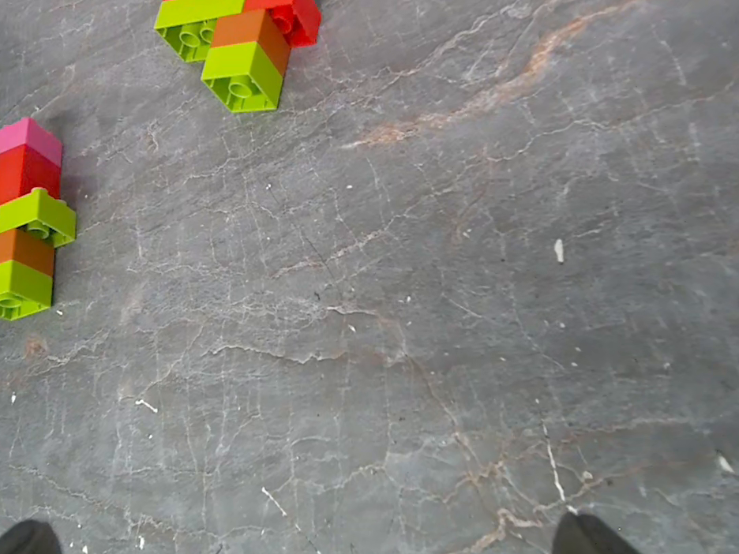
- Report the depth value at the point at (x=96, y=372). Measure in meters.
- 0.280 meters.
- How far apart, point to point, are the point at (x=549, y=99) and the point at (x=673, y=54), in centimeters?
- 4.9 centimeters.
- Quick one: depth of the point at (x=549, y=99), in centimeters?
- 24.0 centimeters.
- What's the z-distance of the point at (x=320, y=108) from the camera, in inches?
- 11.0 inches.
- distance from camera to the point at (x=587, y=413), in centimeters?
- 20.4 centimeters.
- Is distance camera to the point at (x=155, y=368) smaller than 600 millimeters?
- Yes.
